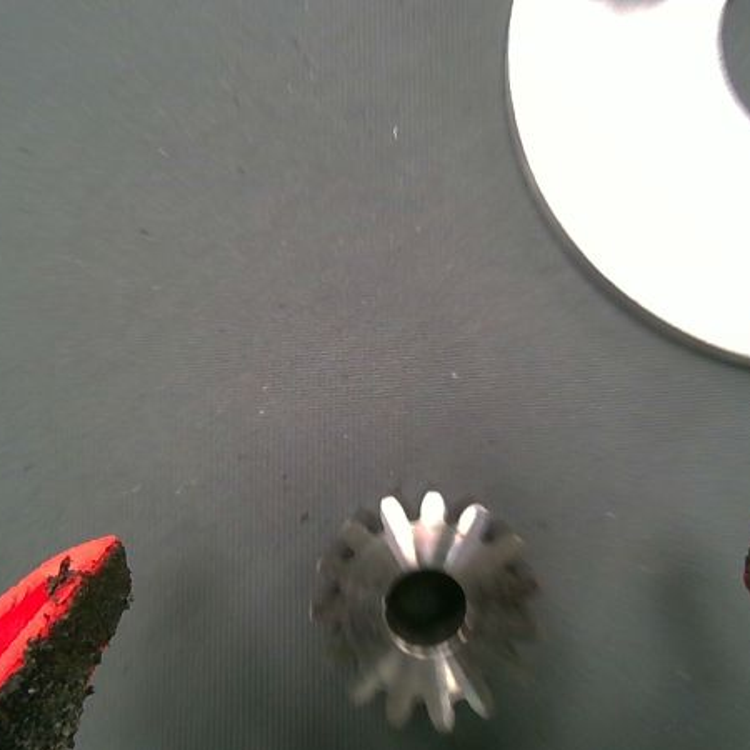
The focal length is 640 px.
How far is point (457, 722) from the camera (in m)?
0.133
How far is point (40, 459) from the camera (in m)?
0.141
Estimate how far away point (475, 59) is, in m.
0.148
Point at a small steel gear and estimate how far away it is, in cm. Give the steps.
Position in the image: (420, 600)
Opposite edges: (326, 555), (515, 657)
Apparent span = √((515 − 326)² + (657 − 555)²) = 215 px
True span ≈ 4.4 cm
Distance = focal length × true span / apparent span = 640 × 4.4 / 215 = 13.1 cm
